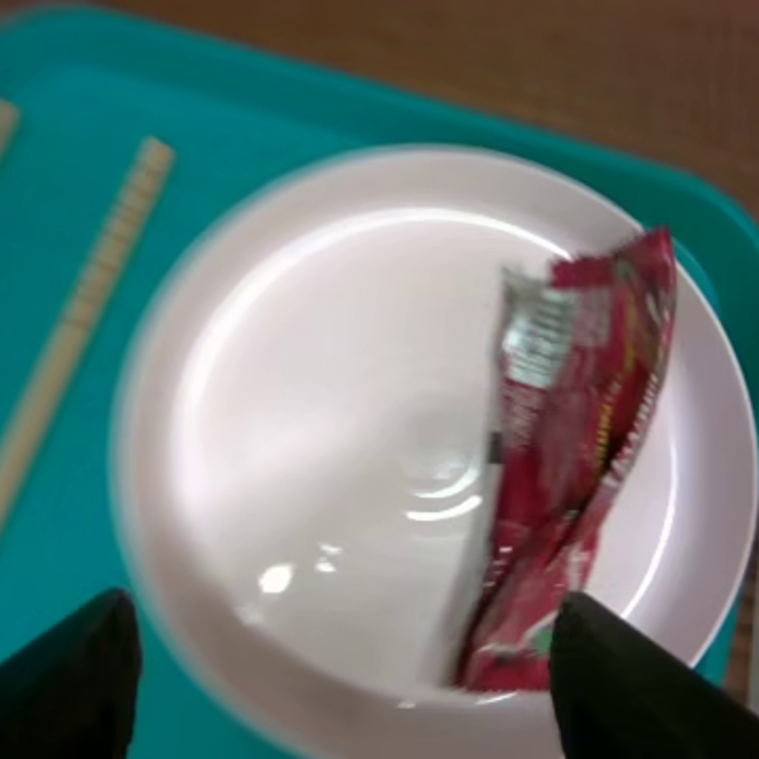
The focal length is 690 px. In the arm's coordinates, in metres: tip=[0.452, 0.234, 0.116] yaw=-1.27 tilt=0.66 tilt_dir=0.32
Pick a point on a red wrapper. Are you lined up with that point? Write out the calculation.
Red wrapper: at (585, 319)
Where the gripper would land if lowered vertically: (348, 579)
Gap right in the picture ≈ 0.071 m
Gap up in the picture ≈ 0.077 m
Picture right, in the arm's axes = (cos(yaw), sin(yaw)) = (cos(-1.27), sin(-1.27)) = (0.296, -0.955)
Picture up, in the arm's axes = (-sin(yaw), cos(yaw)) = (0.955, 0.296)
Move = gap right × picture right + gap up × picture up = 0.071 × (0.296, -0.955) + 0.077 × (0.955, 0.296) = (0.095, -0.045) m
New position = tip + move = (0.452, 0.234) + (0.095, -0.045) = (0.547, 0.189) m
Distance to move = √(0.095² + (-0.045)²) = 0.105 m
Lined up (within 0.02 m)? 0.105 ≥ 0.02, so no
